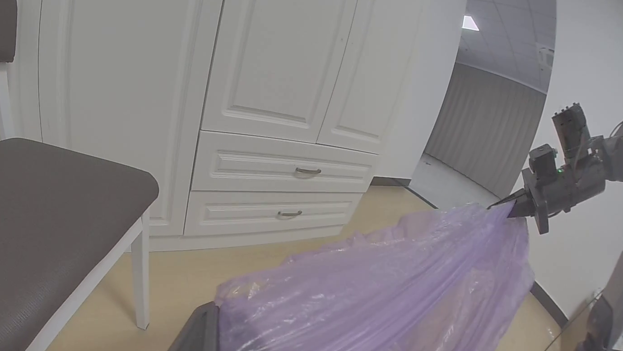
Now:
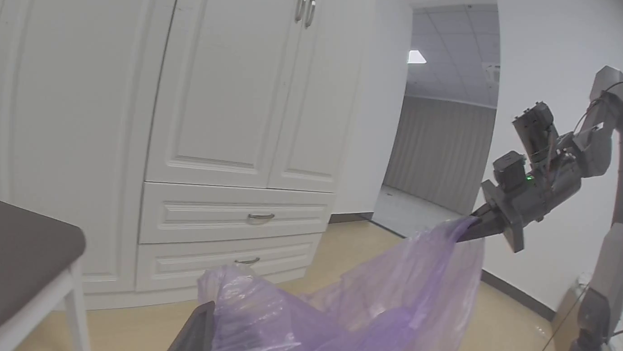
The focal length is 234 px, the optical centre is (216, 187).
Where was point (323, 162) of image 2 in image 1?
[372, 122]
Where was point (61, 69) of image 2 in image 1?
[118, 17]
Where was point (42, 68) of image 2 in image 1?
[99, 16]
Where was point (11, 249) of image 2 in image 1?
[90, 192]
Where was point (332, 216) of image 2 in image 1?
[374, 179]
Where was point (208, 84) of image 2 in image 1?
[267, 35]
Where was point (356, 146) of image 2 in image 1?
[402, 109]
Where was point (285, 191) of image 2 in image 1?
[333, 147]
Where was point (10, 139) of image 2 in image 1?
[66, 88]
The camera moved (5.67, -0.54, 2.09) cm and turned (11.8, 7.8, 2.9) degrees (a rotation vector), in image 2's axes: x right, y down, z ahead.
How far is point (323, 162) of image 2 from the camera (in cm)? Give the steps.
In image 1: (372, 122)
Lens distortion: too large to triangulate
Depth by eye ≈ 86.2 cm
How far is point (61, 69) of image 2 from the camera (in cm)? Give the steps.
In image 1: (118, 17)
Lens distortion: too large to triangulate
Depth by eye ≈ 42.6 cm
